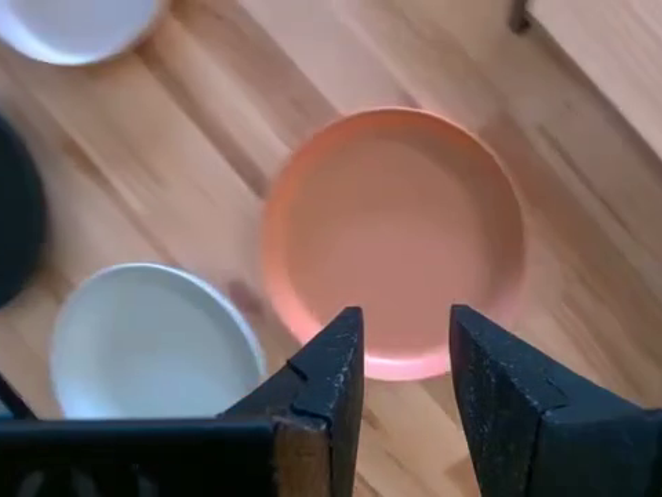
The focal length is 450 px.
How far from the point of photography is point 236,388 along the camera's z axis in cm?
37.5

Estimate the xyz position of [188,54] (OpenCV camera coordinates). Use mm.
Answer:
(-107, -146, 344)

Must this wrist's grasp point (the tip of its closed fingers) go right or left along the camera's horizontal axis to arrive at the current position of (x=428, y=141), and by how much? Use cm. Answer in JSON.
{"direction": "right", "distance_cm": 4.7}

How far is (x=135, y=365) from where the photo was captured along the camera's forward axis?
1.312ft

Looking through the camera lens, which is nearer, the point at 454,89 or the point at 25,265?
the point at 454,89

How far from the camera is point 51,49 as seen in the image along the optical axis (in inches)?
14.44

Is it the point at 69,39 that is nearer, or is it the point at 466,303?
the point at 466,303

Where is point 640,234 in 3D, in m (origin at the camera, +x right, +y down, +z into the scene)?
(0.200, -0.009, 0.272)

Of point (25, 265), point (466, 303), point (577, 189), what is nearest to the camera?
point (577, 189)

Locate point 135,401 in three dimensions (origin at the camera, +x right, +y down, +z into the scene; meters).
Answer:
(-0.171, 0.134, 0.406)

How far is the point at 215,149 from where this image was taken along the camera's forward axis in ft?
1.146

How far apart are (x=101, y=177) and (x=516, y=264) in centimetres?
33.3

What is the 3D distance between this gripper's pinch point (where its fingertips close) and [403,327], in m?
0.227

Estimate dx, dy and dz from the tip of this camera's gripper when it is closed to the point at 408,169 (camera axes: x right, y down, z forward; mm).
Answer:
(36, -74, 201)

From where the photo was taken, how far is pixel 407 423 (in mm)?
340

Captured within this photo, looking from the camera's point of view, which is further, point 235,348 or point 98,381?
point 98,381

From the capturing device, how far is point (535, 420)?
6.0 cm

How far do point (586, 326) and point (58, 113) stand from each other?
0.442 metres

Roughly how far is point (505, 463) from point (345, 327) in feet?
0.123

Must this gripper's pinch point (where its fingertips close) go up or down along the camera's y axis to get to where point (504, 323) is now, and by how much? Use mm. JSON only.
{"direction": "down", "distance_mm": 32}

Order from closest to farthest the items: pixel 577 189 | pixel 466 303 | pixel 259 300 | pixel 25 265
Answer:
pixel 577 189, pixel 466 303, pixel 259 300, pixel 25 265

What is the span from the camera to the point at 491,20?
0.279 meters

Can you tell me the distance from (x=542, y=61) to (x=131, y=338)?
38.3cm

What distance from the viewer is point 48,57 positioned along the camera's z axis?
1.183 ft

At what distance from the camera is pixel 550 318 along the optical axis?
11.70 inches

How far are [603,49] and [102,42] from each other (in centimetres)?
35.3

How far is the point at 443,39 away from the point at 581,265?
0.176 metres
